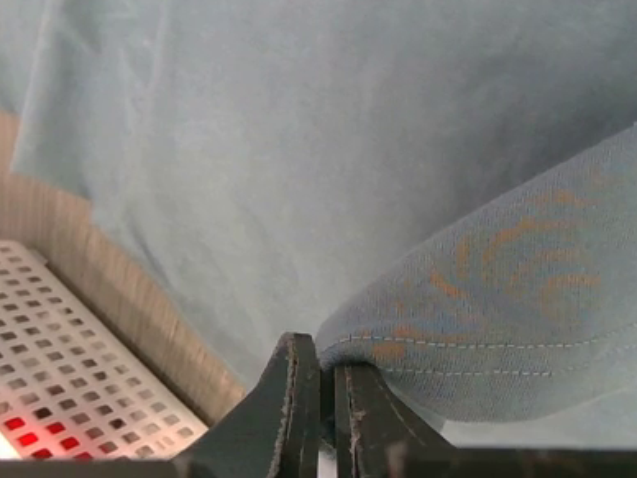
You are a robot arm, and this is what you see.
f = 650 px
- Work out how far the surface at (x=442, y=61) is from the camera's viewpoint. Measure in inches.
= 8.0
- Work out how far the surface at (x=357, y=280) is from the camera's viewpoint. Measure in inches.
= 9.9
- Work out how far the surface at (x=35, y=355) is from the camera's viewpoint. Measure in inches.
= 13.0
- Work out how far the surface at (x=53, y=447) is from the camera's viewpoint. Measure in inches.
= 11.2
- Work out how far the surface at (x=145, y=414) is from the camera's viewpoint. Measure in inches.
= 13.0
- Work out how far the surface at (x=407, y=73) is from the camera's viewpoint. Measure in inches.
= 8.4
